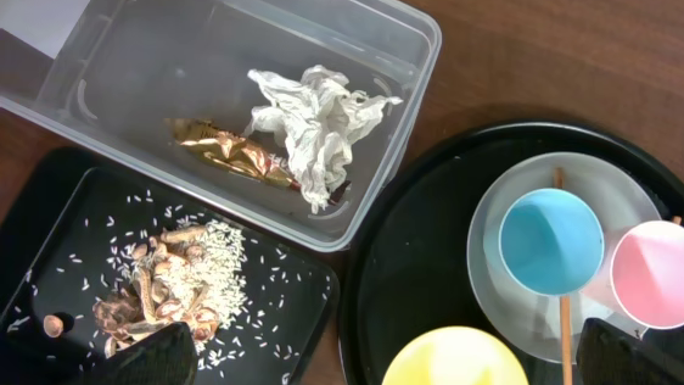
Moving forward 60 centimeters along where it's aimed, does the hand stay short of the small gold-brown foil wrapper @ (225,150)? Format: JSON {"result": false}
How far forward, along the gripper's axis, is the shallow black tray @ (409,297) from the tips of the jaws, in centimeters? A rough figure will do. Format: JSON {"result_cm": 21}
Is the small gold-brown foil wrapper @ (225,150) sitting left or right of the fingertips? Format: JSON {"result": "left"}
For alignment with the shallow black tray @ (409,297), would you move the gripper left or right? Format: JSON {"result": "right"}
